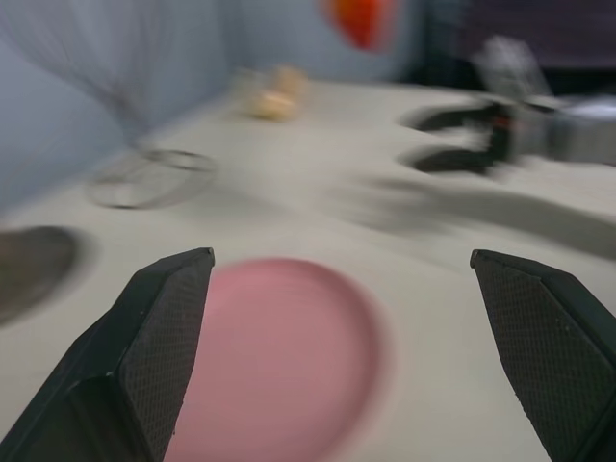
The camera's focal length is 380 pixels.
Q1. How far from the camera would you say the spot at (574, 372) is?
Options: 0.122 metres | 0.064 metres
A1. 0.064 metres

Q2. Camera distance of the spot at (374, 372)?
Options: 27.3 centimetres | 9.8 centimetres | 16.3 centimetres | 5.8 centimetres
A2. 27.3 centimetres

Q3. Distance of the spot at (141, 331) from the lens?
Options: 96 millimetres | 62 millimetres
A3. 62 millimetres

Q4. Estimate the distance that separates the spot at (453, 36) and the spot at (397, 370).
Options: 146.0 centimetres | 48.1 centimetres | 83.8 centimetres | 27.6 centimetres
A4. 83.8 centimetres

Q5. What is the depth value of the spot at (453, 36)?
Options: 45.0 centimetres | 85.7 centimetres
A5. 85.7 centimetres

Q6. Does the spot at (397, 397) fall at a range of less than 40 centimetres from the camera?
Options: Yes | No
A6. Yes

